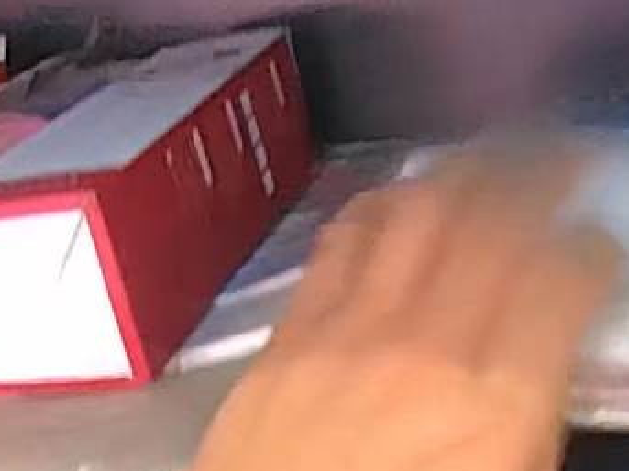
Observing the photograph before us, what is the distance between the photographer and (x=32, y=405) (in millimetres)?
362

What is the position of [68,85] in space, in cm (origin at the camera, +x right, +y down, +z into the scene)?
(-13.3, -8.1, 55.5)

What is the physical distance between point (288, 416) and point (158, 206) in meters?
0.128

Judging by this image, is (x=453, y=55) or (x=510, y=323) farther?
(x=453, y=55)

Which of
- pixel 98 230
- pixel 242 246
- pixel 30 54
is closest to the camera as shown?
pixel 98 230

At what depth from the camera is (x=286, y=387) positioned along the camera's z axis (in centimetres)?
25.6

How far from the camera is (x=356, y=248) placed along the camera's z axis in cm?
27.2

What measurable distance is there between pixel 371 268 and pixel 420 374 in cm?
3.4

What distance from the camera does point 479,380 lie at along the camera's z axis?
24.1 cm

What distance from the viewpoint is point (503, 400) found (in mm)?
240

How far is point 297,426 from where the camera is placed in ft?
0.814

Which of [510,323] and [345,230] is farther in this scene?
[345,230]

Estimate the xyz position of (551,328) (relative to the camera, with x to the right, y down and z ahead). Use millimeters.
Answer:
(56, 22, 246)

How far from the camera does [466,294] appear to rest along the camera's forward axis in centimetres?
25.0

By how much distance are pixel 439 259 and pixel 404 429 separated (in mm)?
44

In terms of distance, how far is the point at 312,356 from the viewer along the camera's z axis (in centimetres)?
25.9

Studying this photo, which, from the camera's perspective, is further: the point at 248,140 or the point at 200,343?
the point at 248,140

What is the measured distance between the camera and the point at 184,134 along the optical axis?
0.381 m

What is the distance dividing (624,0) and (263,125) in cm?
21.0

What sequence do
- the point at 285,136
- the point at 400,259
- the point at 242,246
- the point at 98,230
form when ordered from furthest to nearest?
the point at 285,136 > the point at 242,246 > the point at 98,230 > the point at 400,259

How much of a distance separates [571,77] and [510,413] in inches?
12.79

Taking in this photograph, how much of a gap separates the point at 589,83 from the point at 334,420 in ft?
1.101

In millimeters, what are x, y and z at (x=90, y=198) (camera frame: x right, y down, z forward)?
(-69, -11, 317)
